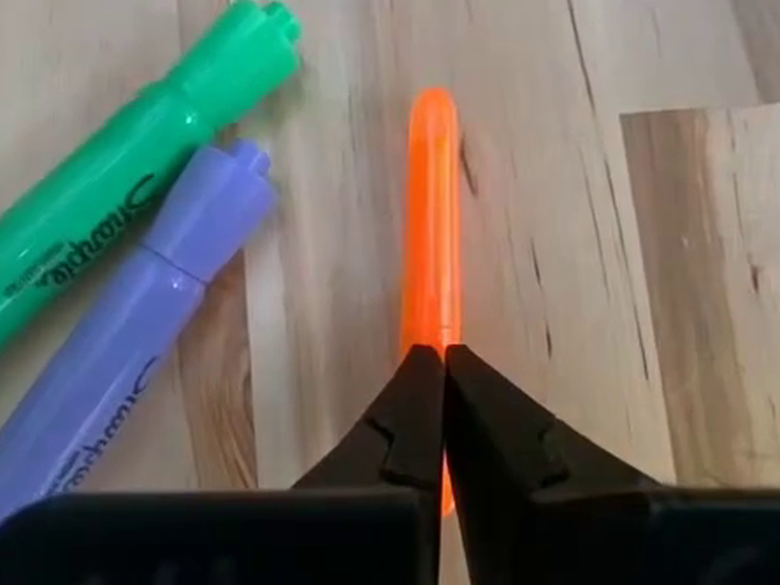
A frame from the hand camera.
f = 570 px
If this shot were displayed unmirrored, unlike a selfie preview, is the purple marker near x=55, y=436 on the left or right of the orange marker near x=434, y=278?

Left

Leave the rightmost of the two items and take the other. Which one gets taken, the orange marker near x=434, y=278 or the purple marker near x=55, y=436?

The purple marker

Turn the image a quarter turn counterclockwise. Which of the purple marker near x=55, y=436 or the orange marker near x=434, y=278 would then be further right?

The purple marker

